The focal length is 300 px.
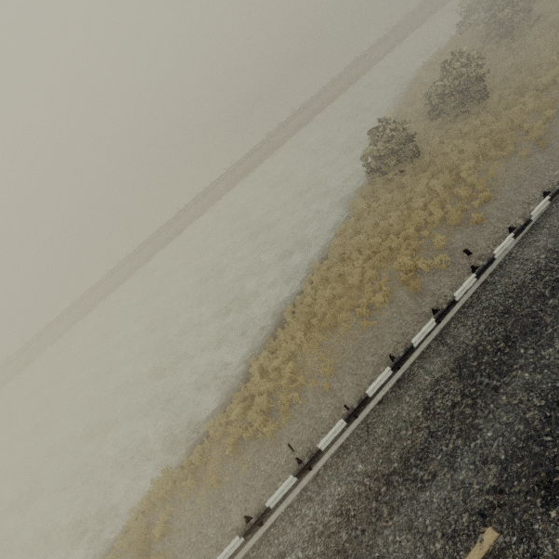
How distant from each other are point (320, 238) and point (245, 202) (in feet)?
45.2

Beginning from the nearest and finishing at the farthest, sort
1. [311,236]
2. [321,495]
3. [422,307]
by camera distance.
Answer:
[321,495] → [422,307] → [311,236]

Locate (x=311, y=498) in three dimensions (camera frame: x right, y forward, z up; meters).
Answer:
(0.88, 8.23, -6.03)

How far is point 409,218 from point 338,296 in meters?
4.90

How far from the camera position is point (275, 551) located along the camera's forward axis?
7.86 meters

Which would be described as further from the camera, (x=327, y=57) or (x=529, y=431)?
(x=327, y=57)

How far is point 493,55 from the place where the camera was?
772 inches

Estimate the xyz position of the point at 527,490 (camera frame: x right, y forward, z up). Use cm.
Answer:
(508, 605, -432)

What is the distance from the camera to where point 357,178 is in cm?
1970

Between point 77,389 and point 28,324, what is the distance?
3241cm

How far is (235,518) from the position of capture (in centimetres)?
918

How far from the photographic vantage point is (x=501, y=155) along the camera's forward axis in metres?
13.2

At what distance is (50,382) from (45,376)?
2136 mm

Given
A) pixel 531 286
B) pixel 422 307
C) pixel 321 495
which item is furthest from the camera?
pixel 422 307

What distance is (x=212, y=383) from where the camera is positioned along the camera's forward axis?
564 inches

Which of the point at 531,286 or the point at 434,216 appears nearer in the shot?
the point at 531,286

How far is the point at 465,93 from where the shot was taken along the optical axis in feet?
60.7

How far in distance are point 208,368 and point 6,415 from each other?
2465cm

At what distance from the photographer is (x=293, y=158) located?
29.8 metres

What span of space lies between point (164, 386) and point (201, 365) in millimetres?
2593

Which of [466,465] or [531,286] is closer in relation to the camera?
[466,465]
